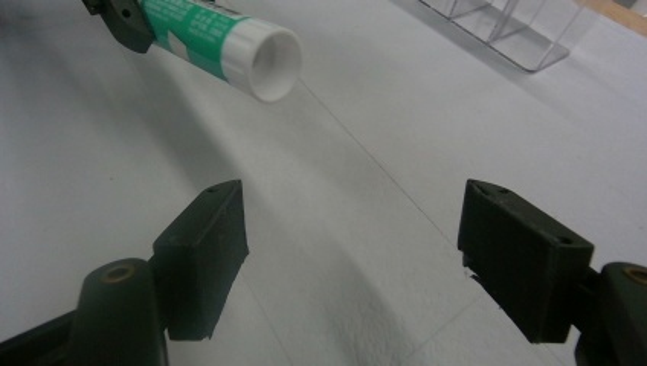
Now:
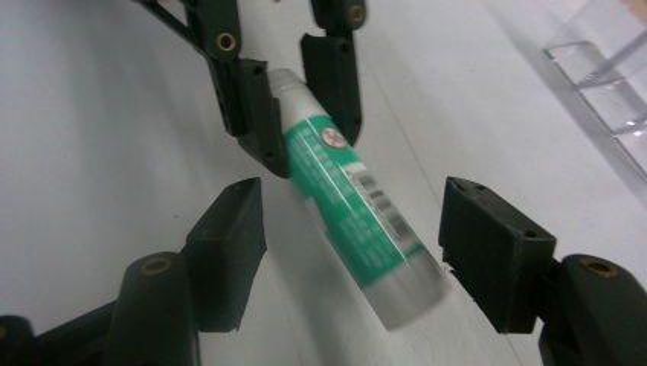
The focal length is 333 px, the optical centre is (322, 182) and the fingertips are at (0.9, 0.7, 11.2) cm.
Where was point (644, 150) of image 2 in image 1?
[517, 50]
